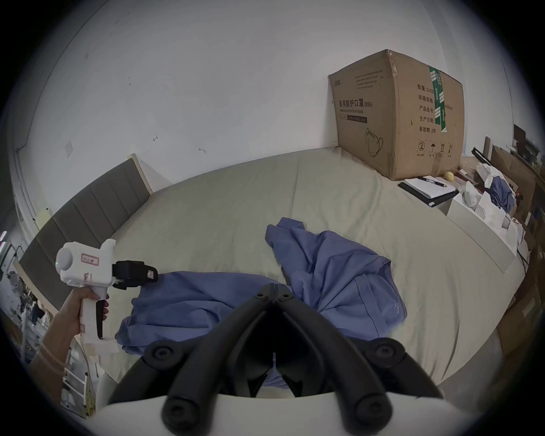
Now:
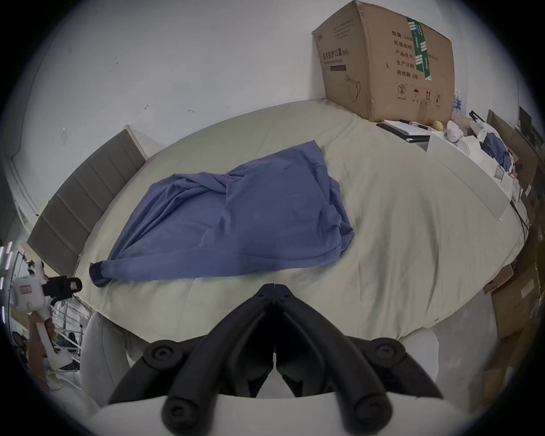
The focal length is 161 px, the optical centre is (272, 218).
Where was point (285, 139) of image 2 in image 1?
[315, 206]
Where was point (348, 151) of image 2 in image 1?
[383, 227]
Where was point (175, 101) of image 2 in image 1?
[186, 137]
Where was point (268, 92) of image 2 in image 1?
[282, 137]
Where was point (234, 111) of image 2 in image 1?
[246, 156]
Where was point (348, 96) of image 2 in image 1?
[367, 150]
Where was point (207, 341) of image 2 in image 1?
on the gripper
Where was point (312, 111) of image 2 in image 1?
[331, 165]
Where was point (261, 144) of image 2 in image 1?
[290, 209]
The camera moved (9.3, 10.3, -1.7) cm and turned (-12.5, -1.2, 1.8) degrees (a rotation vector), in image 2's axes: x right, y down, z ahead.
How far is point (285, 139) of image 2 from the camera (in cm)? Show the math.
Same point in image 1: (315, 206)
Lens distortion: too large to triangulate
Depth by eye ≈ 45.1 cm
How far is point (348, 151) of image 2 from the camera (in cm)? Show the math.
Same point in image 1: (383, 227)
Lens distortion: too large to triangulate
Depth by eye ≈ 33.9 cm
